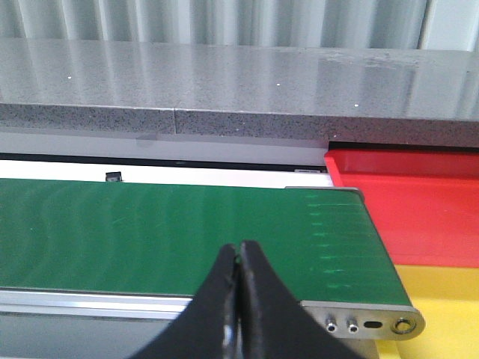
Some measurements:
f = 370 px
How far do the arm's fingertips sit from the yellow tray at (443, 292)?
About 293 millimetres
